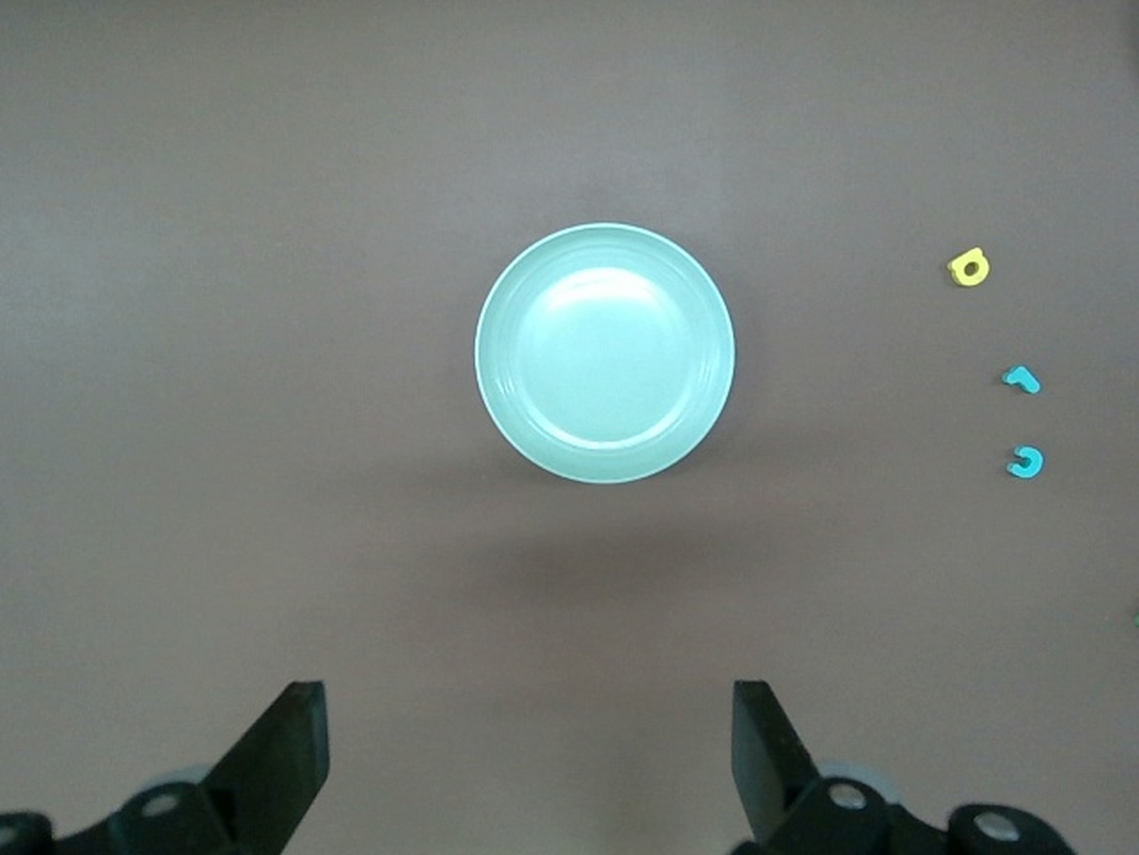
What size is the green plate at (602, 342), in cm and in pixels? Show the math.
True size ≈ 19.7 cm
Edges: (605, 223), (605, 481)
Apparent size = 481 - 223 = 258 px
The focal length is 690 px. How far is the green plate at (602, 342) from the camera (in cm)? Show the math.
Distance = focal length * true size / apparent size = 690 * 19.7 / 258 = 52.7 cm
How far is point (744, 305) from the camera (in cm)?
54.0
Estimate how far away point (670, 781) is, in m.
0.613
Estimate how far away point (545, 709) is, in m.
0.607
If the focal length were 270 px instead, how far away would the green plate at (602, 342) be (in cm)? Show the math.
Distance = focal length * true size / apparent size = 270 * 19.7 / 258 = 20.6 cm
